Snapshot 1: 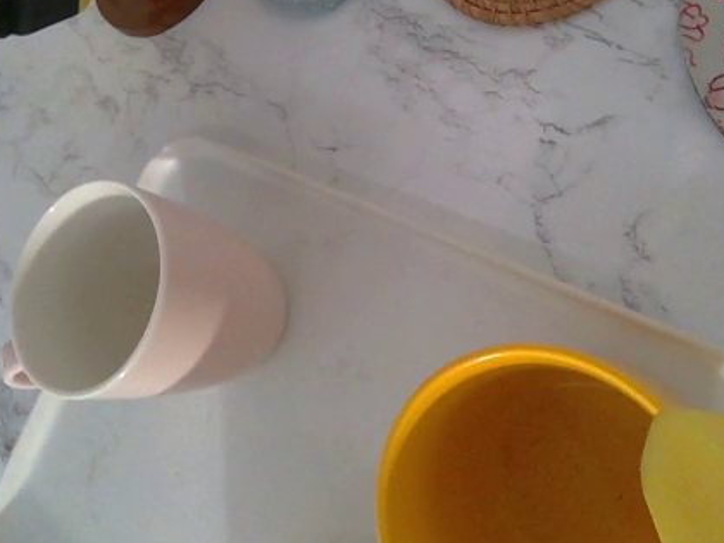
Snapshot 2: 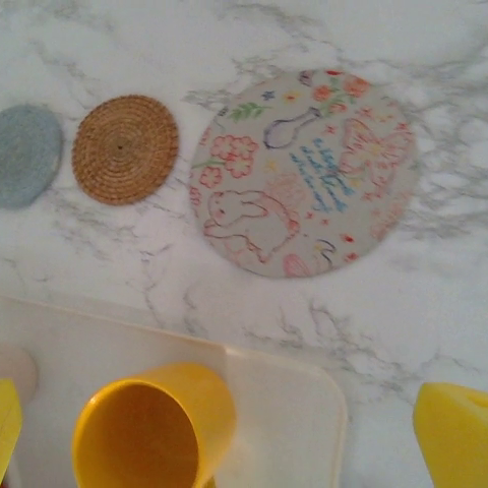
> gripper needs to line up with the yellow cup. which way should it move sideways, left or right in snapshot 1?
right
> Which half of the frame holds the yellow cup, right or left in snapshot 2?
left
